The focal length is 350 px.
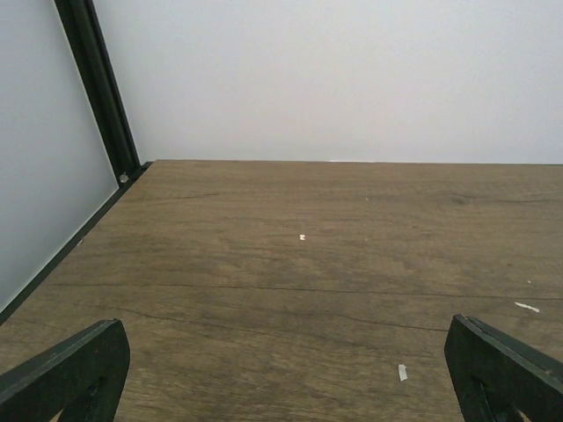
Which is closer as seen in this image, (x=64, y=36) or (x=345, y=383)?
(x=345, y=383)

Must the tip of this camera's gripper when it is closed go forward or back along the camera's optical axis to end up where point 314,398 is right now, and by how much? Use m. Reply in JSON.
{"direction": "forward", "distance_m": 0.104}

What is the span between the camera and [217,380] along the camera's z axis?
0.211 meters

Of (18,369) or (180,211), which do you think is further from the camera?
(180,211)

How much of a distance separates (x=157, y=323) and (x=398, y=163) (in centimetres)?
34.3

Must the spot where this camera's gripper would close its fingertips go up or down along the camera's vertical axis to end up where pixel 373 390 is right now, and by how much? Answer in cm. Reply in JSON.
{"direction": "down", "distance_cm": 6.9}

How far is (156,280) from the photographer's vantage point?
0.286m

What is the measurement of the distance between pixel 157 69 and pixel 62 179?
0.181 meters

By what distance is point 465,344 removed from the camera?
85 millimetres

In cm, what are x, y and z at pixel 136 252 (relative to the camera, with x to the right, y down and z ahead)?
(-13.7, 3.6, 31.8)

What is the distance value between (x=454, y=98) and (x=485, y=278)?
0.854 ft

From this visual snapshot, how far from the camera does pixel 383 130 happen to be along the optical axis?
46.4 cm

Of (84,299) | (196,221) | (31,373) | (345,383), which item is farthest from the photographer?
(196,221)

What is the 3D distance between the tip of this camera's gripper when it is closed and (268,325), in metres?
0.156

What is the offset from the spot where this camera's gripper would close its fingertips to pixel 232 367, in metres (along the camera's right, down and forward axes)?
(-0.034, 0.063, 0.123)

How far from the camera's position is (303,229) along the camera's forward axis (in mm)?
338

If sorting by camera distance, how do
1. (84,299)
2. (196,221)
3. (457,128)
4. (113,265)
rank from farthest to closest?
(457,128) → (196,221) → (113,265) → (84,299)

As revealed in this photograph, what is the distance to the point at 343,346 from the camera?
0.227 metres

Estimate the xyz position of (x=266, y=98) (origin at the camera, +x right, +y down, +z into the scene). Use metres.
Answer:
(-0.024, -0.153, 0.453)

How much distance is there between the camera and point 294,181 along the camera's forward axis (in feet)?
1.378

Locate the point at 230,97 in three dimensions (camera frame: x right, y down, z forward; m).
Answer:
(-0.072, -0.155, 0.456)

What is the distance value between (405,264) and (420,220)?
0.230 feet

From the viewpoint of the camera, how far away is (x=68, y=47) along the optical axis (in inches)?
15.60

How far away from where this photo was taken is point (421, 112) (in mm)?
446

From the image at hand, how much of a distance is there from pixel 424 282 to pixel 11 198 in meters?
0.382

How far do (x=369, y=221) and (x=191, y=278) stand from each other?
177mm

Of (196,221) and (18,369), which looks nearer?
(18,369)
